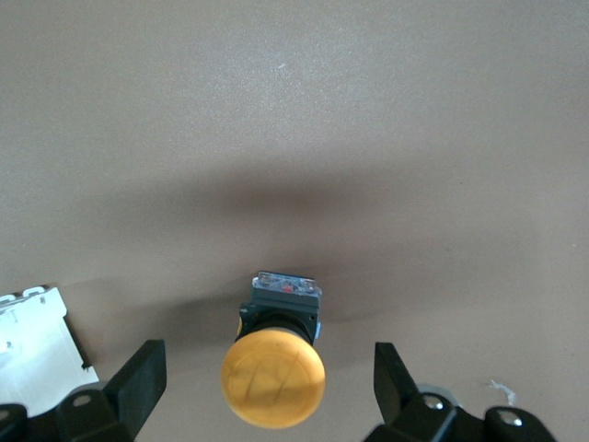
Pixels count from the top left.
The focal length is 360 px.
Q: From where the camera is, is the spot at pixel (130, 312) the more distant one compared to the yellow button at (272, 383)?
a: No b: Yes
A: b
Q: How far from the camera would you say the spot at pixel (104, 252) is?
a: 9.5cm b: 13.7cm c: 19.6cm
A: c
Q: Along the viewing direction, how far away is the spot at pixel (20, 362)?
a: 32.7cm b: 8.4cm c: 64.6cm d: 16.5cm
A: d
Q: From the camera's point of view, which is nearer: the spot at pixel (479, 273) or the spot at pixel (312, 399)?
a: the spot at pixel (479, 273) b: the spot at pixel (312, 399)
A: b
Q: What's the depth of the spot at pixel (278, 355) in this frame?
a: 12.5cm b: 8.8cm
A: a
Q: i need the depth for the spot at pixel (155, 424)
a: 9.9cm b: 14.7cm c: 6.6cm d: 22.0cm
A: d
